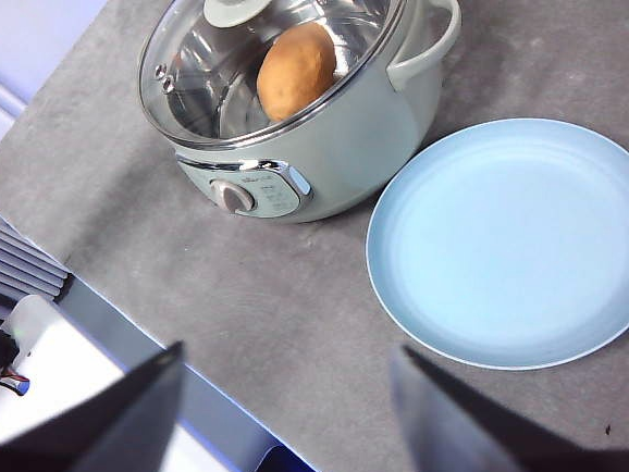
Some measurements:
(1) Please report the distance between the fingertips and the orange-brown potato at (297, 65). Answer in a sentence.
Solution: The Euclidean distance from the gripper fingertips to the orange-brown potato at (297, 65) is 338mm.
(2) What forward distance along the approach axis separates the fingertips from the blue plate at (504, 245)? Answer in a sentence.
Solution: Projected onto the approach axis, the distance from the fingertips to the blue plate at (504, 245) comes to 237mm.
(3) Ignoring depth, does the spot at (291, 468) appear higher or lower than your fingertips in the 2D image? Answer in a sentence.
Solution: The spot at (291, 468) is lower in the 2D image.
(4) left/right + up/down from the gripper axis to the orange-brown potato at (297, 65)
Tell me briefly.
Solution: It's 8mm right and 75mm up in the gripper's frame.
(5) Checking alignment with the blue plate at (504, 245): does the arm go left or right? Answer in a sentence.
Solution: To grasp the blue plate at (504, 245), the jaws have to slide right.
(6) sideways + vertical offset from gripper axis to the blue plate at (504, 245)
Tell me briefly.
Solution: Go 164mm right and 53mm down.
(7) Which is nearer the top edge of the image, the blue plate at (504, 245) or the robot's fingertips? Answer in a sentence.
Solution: The blue plate at (504, 245) is nearer the top of the image than the robot's fingertips.
